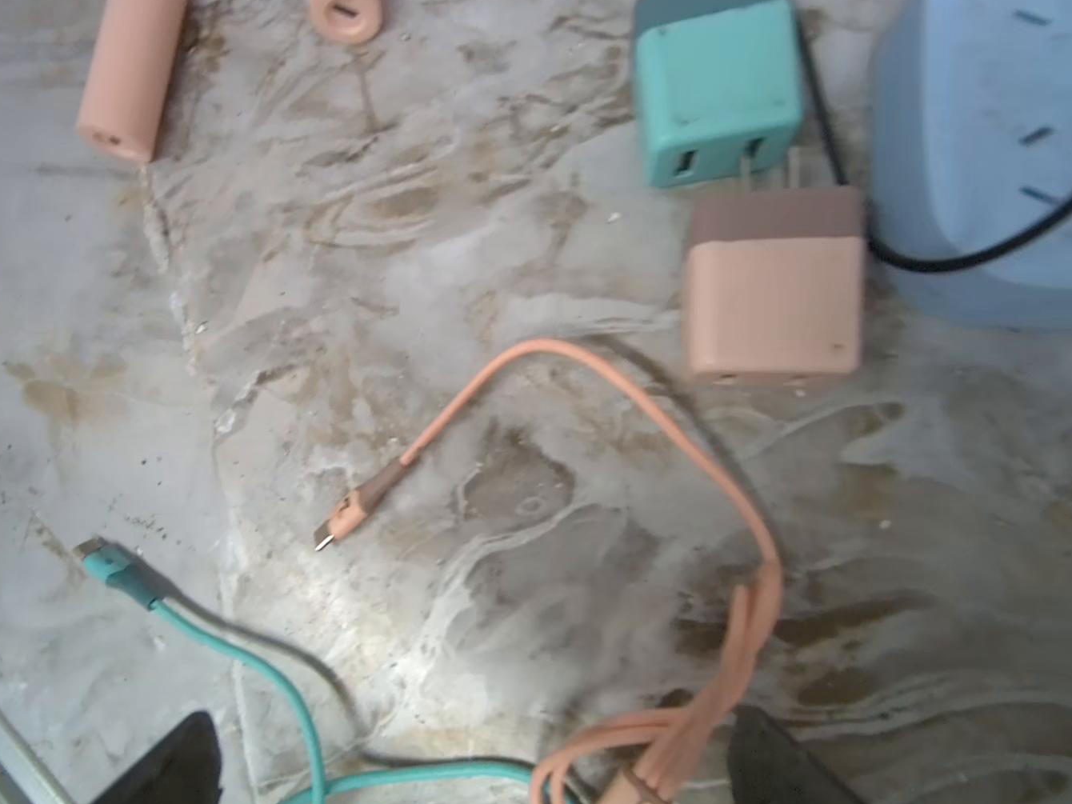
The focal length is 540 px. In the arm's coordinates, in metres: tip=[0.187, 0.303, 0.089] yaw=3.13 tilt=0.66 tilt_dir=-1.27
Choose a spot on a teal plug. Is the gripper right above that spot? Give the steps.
Teal plug: at (715, 41)
Going straight down, the gripper lands at: (536, 651)
Offset right in the image ≈ 0.055 m
Offset up in the image ≈ 0.158 m
Image right, in the arm's axes = (cos(yaw), sin(yaw)) = (cos(3.13), sin(3.13)) = (-1.000, 0.012)
Image up, in the arm's axes = (-sin(yaw), cos(yaw)) = (-0.012, -1.000)
Move = offset right × image right + offset up × image up = 0.055 × (-1.000, 0.012) + 0.158 × (-0.012, -1.000) = (-0.057, -0.157) m
Goal = tip + move = (0.187, 0.303) + (-0.057, -0.157) = (0.130, 0.146) m
Length of the move = √((-0.057)² + (-0.157)²) = 0.167 m
Lined up (within 0.02 m)? 0.167 ≥ 0.02, so no
